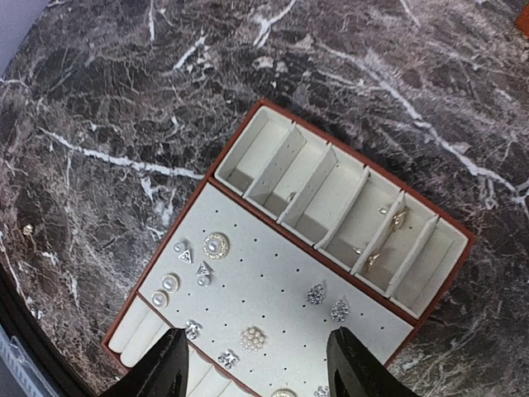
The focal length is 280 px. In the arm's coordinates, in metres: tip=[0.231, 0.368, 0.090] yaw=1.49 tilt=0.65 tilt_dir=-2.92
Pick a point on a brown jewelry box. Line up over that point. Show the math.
Brown jewelry box: at (333, 153)
Where the gripper would land: (280, 310)
Error right in the picture ≈ 0.032 m
Error up in the picture ≈ 0.089 m
Picture right, in the arm's axes = (cos(yaw), sin(yaw)) = (cos(1.49), sin(1.49)) = (0.081, 0.997)
Picture up, in the arm's axes = (-sin(yaw), cos(yaw)) = (-0.997, 0.081)
Move = error right · picture right + error up · picture up = 0.032 · (0.081, 0.997) + 0.089 · (-0.997, 0.081) = (-0.086, 0.039) m
Goal = tip + move = (0.231, 0.368) + (-0.086, 0.039) = (0.145, 0.407) m
Length of the move = √((-0.086)² + 0.039²) = 0.094 m
Lined up already (within 0.02 m)? 0.094 ≥ 0.02, so no
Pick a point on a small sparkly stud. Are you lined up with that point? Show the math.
Small sparkly stud: at (160, 299)
Where the gripper would land: (280, 310)
Error right in the picture ≈ -0.075 m
Error up in the picture ≈ 0.002 m
Picture right, in the arm's axes = (cos(yaw), sin(yaw)) = (cos(1.49), sin(1.49)) = (0.081, 0.997)
Picture up, in the arm's axes = (-sin(yaw), cos(yaw)) = (-0.997, 0.081)
Move = error right · picture right + error up · picture up = -0.075 · (0.081, 0.997) + 0.002 · (-0.997, 0.081) = (-0.008, -0.075) m
Goal = tip + move = (0.231, 0.368) + (-0.008, -0.075) = (0.223, 0.293) m
Length of the move = √((-0.008)² + (-0.075)²) = 0.075 m
Lined up (within 0.02 m)? 0.075 ≥ 0.02, so no
